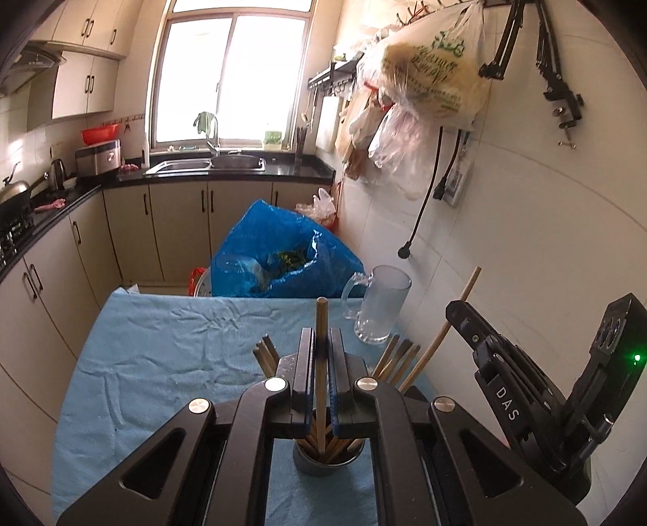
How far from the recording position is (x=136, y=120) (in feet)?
3.944

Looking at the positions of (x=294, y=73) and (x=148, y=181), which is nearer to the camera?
(x=148, y=181)

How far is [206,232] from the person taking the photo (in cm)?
135.0

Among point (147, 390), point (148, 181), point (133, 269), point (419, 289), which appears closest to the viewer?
point (147, 390)

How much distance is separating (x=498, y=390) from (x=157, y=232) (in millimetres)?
1621

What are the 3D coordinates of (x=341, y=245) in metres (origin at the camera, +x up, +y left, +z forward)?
(0.082, -0.063, 0.794)

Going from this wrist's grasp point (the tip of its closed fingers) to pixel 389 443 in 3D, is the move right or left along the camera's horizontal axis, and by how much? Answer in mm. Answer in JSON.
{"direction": "right", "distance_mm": 18}

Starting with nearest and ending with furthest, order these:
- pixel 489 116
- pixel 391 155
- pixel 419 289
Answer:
1. pixel 489 116
2. pixel 391 155
3. pixel 419 289

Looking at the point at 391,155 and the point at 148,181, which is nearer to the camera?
the point at 391,155

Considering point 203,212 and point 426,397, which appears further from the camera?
point 203,212

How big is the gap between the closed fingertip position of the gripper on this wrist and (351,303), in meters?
0.469

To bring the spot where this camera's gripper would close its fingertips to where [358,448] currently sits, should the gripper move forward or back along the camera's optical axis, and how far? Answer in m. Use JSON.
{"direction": "forward", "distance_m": 0.101}

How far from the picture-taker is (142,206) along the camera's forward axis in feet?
3.741

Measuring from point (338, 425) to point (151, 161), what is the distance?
6.633 ft

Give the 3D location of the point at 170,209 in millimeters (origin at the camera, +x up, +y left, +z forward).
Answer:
(350, 864, 1209)

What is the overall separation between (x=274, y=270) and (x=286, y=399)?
74.5 centimetres

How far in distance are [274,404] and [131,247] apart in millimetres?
1705

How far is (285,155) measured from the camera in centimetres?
169.7

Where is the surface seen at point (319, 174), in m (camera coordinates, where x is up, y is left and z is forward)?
(0.560, 0.012, 1.380)

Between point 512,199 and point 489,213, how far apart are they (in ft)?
0.219

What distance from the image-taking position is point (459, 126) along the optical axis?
15.50 inches

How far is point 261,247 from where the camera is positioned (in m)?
0.762

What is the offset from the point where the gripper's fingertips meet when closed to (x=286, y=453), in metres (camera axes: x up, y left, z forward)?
(-0.229, 0.050, 0.155)

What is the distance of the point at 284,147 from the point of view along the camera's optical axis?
5.607 ft

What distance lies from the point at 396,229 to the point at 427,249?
16.8 centimetres

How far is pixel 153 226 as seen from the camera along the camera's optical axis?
4.042ft

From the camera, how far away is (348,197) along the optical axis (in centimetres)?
113.6
